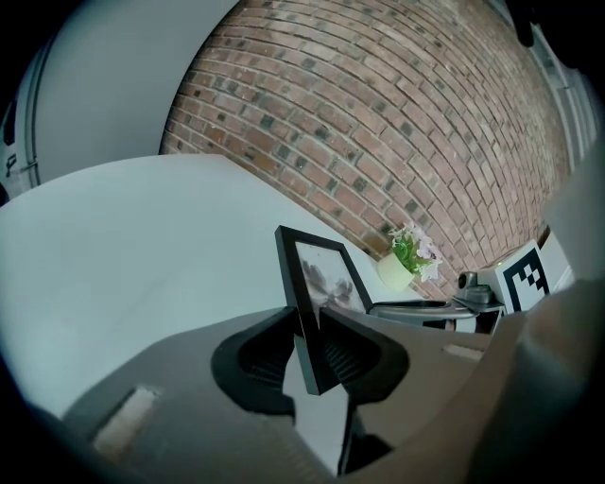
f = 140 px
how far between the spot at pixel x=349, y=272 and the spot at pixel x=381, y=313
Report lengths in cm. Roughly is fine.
6cm.
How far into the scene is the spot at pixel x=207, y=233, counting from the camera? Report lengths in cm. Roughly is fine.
17cm.
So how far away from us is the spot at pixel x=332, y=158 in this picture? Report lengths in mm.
391mm.
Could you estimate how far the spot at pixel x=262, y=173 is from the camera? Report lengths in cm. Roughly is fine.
44cm.
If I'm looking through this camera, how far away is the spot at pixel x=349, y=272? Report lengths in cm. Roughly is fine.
16cm.
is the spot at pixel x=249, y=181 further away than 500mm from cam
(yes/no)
No.
